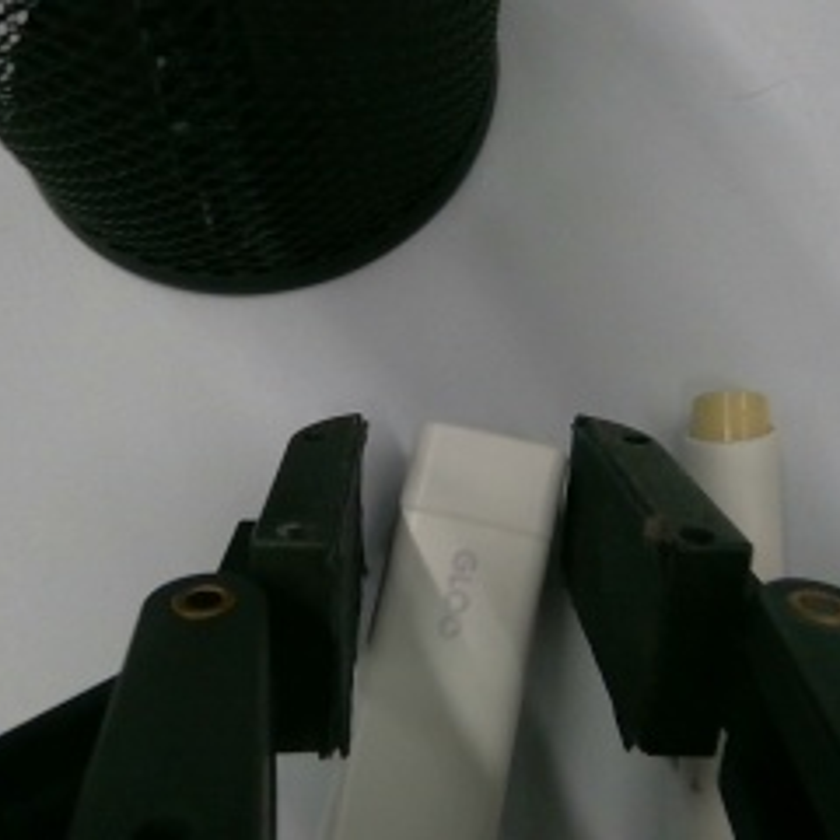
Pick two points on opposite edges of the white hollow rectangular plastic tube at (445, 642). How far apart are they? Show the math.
True size ≈ 1.6 cm
Edge pixels: (373, 628), (521, 657)
Size in the image = √((521 − 373)² + (657 − 628)²) = 151 px
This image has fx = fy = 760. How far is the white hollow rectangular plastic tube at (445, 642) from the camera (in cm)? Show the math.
Depth = focal length × true size ÷ size in the image = 760 × 1.6 ÷ 151 = 8.1 cm
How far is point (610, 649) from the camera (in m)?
0.08
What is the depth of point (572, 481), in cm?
9.2
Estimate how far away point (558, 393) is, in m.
0.12
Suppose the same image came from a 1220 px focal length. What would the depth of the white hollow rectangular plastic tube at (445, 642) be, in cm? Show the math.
Depth = focal length × true size ÷ size in the image = 1220 × 1.6 ÷ 151 = 12.9 cm
